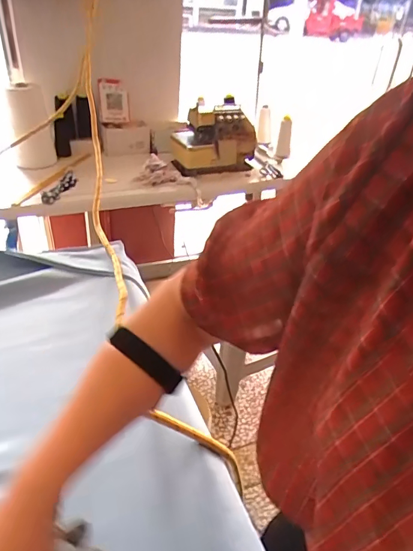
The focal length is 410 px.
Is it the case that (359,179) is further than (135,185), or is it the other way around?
(135,185)

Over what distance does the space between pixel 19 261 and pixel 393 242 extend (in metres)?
0.827

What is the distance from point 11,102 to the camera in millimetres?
1608

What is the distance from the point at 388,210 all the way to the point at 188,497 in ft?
1.481

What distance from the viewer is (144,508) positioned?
0.498m

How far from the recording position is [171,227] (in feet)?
7.446

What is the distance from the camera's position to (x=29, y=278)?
838mm

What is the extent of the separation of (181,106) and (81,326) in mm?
1880

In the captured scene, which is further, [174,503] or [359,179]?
[174,503]

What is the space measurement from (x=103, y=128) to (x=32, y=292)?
1.178m

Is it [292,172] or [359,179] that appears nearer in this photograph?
[359,179]

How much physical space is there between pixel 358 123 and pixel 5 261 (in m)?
0.827

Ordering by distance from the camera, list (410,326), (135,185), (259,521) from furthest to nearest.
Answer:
(135,185), (259,521), (410,326)

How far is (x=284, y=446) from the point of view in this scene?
1.133ft

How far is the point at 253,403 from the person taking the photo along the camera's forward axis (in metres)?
1.657

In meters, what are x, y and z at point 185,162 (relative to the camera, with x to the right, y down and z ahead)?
(-0.087, -0.461, 1.665)

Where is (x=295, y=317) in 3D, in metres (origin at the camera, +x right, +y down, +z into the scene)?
(0.062, 0.029, 0.283)

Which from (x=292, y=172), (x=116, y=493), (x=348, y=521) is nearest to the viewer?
(x=348, y=521)

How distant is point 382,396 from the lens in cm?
22.5

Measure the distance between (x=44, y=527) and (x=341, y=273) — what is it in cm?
32.8

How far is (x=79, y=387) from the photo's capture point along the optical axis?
372mm

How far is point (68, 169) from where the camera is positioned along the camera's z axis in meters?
1.611

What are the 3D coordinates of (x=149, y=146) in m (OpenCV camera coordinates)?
(-0.279, -0.630, 1.978)
